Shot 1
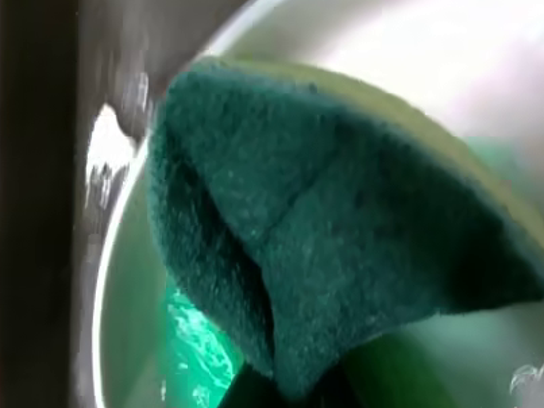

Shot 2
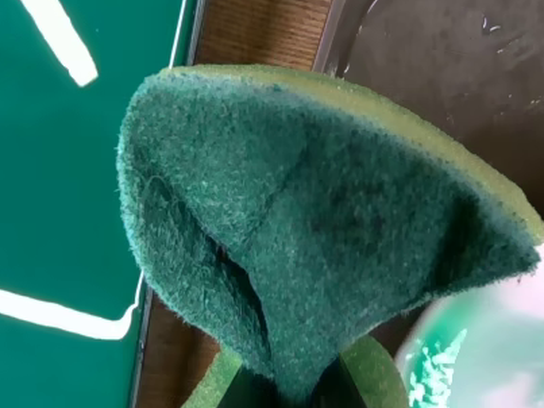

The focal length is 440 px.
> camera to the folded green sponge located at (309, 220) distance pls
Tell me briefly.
2.5 inches from the camera.
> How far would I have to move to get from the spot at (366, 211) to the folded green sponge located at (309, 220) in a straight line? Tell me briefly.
Around 0.3 inches, point to point.
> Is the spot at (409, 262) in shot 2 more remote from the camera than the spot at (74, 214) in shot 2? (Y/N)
N.
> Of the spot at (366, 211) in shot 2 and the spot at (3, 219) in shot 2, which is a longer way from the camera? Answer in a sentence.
The spot at (3, 219) in shot 2 is deeper.
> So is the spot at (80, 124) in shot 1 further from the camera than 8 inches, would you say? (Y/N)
N.
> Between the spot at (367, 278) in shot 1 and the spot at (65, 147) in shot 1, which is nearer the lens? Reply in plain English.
The spot at (367, 278) in shot 1, by the look of it.
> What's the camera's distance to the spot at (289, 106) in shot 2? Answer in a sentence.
The camera is 2.4 inches from the spot at (289, 106) in shot 2.
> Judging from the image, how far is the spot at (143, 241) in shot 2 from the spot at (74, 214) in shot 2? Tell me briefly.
Estimated: 3.9 inches.
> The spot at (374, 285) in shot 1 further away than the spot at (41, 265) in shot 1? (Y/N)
N.
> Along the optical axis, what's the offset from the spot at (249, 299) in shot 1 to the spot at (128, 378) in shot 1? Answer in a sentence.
The spot at (128, 378) in shot 1 is farther by 1.2 inches.
